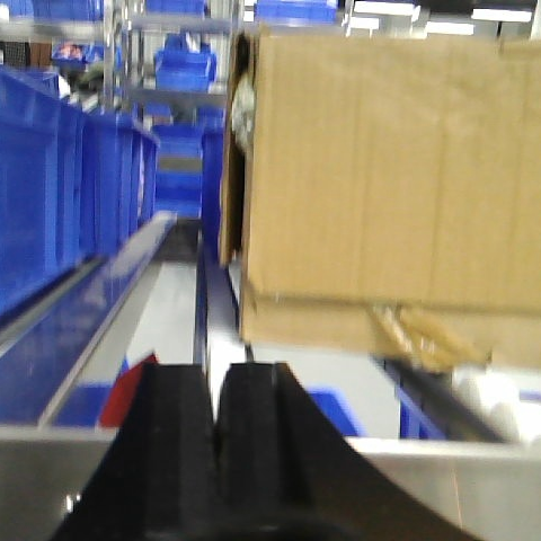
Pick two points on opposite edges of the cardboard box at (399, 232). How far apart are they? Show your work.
Physical span ≈ 18.2 cm
Endpoints: (395, 351), (406, 39)
Span in pixels = √((406 - 395)² + (351 - 39)²) = 312 px
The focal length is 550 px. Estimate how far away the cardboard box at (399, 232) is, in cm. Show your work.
Distance from the camera = focal length · physical span / span in pixels = 550 · 18.2 / 312 = 32.1 cm
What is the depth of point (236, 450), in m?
0.09
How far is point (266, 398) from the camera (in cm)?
9.9
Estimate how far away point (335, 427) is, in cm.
9.0
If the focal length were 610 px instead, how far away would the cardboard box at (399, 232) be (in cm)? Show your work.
Distance from the camera = focal length · physical span / span in pixels = 610 · 18.2 / 312 = 35.6 cm
